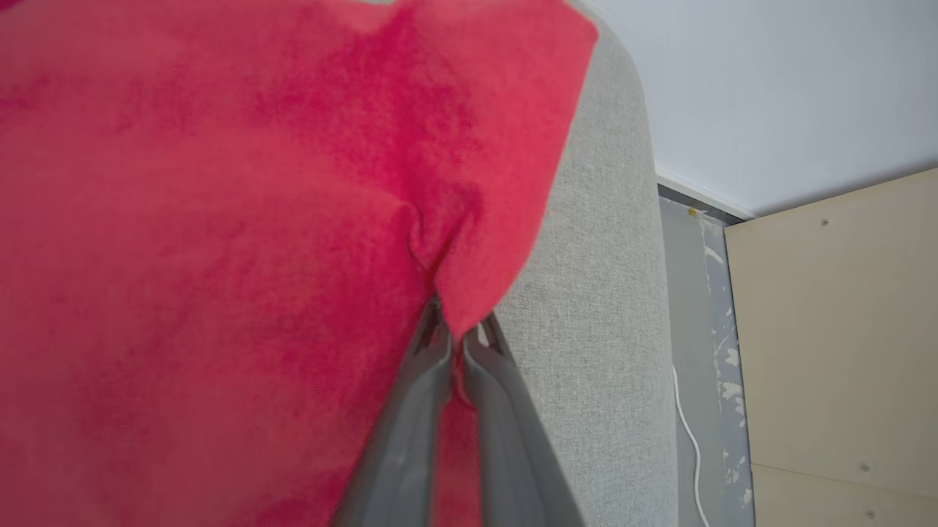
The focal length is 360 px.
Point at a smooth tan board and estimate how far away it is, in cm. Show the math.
Location: (835, 279)
Edge pixels: (831, 198), (831, 478)
Span in pixels = 478 - 198 = 280 px
Physical span ~ 58.1 cm
Distance = focal length * physical span / span in pixels = 360 * 58.1 / 280 = 74.7 cm
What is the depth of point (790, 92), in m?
0.497
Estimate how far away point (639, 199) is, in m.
0.256
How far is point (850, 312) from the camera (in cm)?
68.9
